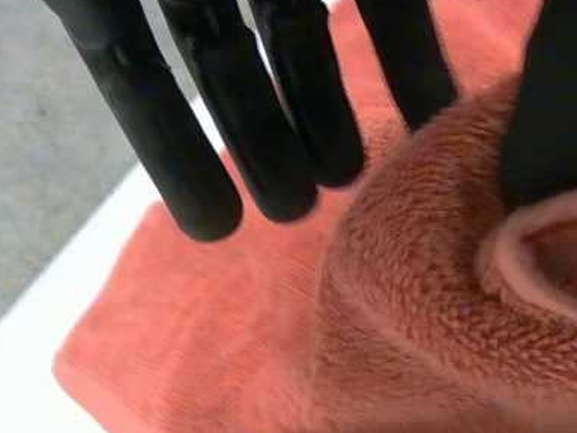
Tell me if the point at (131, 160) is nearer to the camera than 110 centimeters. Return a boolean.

true

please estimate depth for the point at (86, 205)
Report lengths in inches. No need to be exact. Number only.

25

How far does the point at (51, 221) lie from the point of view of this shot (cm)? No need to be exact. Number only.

64

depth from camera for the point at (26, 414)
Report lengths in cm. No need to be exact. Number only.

39

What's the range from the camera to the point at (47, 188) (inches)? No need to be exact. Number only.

25

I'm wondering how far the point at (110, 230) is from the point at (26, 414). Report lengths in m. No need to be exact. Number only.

0.19

